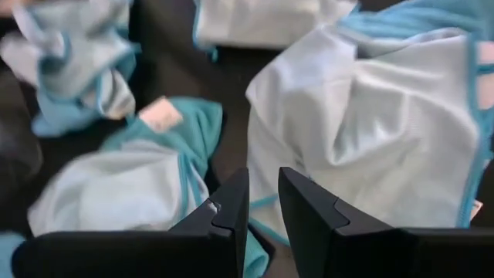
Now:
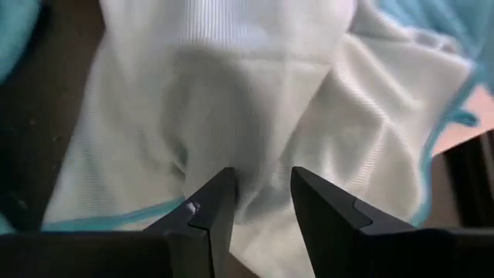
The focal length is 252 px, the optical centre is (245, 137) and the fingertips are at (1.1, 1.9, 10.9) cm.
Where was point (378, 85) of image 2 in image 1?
[397, 76]
